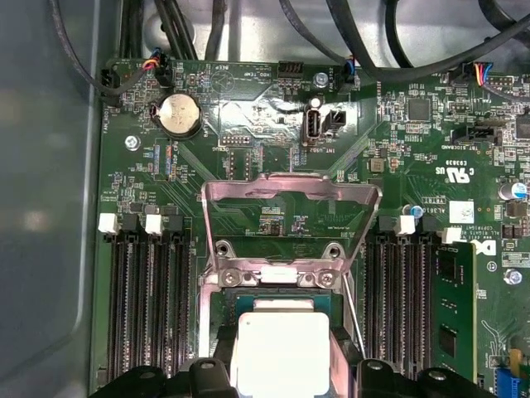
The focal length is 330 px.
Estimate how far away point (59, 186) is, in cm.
13.5
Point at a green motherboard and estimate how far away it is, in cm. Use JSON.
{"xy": [435, 140], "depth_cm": 17.0}
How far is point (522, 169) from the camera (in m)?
0.170
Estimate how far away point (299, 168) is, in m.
0.167
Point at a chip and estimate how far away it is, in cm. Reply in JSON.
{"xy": [418, 107], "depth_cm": 17.0}
